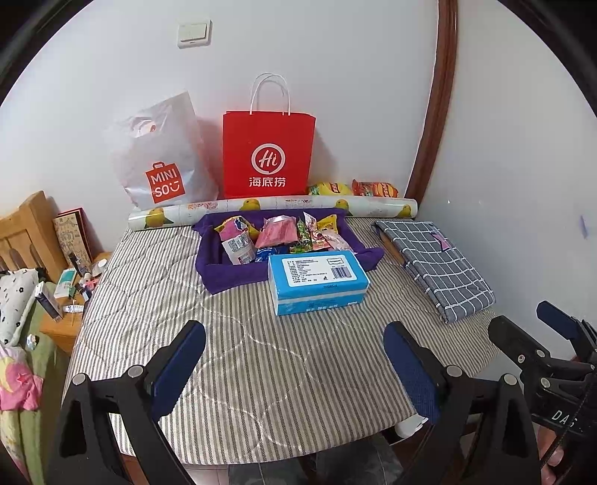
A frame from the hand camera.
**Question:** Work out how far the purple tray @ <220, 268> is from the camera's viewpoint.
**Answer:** 38.1 centimeters

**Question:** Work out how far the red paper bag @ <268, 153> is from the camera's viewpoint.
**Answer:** 52.5 centimeters

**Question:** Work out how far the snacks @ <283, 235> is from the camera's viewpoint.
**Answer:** 45.0 centimeters

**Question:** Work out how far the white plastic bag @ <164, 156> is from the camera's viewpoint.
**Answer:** 43.2 centimeters

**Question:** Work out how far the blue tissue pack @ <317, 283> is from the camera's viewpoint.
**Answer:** 34.8 centimeters

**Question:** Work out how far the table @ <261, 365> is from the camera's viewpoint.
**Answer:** 29.2 centimeters

